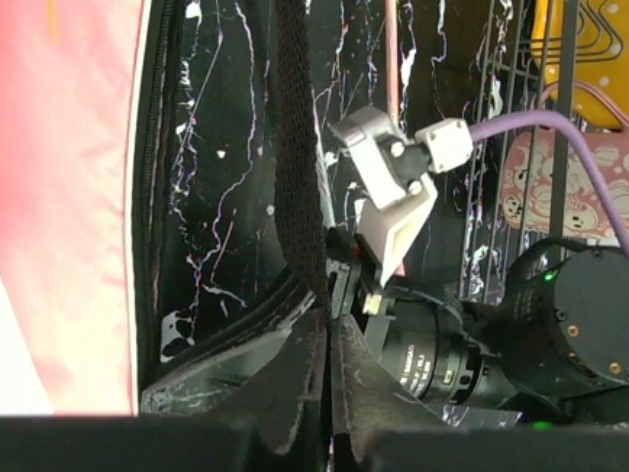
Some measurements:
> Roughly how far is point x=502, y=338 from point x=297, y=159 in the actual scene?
16.7 cm
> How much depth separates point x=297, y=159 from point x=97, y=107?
11.2 cm
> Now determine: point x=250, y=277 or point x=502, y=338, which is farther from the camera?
point x=250, y=277
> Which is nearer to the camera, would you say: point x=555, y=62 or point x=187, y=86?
point x=187, y=86
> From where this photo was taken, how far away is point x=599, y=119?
46.4 cm
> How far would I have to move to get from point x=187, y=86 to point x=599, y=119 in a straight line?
34.7 cm
